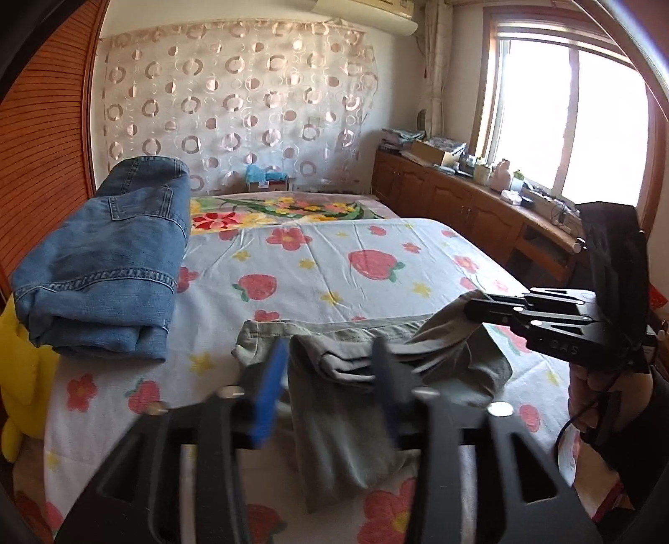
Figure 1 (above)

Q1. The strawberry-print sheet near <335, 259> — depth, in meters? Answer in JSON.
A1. {"answer_m": 0.36}

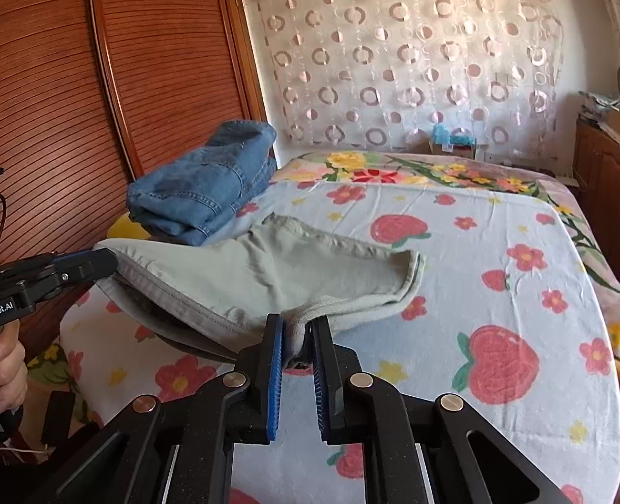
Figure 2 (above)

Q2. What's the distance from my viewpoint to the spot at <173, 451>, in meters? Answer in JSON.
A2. {"answer_m": 0.06}

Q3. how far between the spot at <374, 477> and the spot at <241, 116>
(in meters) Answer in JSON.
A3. {"answer_m": 1.52}

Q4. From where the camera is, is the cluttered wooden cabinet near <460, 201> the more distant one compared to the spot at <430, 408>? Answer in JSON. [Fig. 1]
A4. {"answer": true}

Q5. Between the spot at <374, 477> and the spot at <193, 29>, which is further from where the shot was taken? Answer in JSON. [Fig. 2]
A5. {"answer": "spot at <193, 29>"}

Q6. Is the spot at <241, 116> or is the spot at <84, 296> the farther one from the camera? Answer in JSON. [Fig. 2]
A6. {"answer": "spot at <241, 116>"}

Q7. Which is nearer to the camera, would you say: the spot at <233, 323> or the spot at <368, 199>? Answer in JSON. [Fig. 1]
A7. {"answer": "spot at <233, 323>"}

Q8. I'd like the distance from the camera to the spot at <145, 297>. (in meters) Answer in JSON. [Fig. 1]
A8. {"answer_m": 0.17}

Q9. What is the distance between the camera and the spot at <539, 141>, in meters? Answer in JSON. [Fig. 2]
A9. {"answer_m": 1.51}

